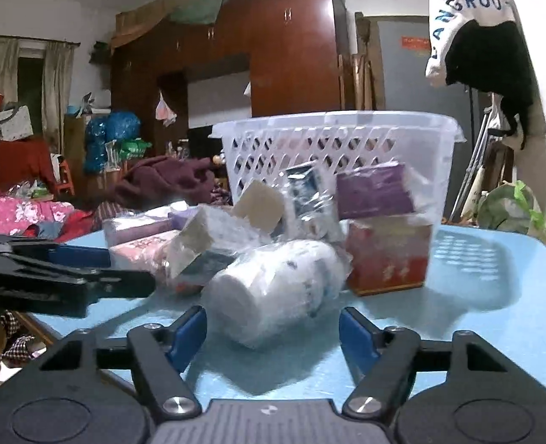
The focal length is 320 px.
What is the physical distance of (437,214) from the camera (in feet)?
0.960

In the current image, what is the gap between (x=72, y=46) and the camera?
2.970 m

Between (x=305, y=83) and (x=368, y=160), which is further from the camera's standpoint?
(x=305, y=83)

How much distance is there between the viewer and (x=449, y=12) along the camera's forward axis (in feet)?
2.919

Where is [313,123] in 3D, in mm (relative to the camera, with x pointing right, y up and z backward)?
(38, 91, -284)

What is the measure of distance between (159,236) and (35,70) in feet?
13.433

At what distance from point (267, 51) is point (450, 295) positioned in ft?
8.903

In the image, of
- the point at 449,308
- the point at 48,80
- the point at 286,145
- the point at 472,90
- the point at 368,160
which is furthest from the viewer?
the point at 48,80

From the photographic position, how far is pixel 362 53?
257.6 cm

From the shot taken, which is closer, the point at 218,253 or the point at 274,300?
the point at 274,300

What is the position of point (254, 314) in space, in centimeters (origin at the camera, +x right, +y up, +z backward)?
(-0.7, -3.6, -12.0)

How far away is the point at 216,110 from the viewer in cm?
328.5

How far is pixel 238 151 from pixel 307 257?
0.242 m

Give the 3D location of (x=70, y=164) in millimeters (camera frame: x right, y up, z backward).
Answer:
(-2386, 711, -3157)

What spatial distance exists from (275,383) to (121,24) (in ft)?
14.160

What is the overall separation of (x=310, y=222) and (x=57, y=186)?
3.582 metres

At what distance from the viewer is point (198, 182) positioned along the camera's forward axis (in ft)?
3.620

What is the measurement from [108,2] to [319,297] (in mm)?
4716

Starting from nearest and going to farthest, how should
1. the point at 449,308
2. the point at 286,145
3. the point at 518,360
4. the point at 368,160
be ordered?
the point at 518,360, the point at 449,308, the point at 368,160, the point at 286,145

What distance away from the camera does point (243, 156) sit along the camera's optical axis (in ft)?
1.174

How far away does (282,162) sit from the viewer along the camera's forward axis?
0.326m

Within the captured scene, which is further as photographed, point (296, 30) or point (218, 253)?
point (296, 30)

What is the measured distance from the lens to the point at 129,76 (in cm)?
313.8
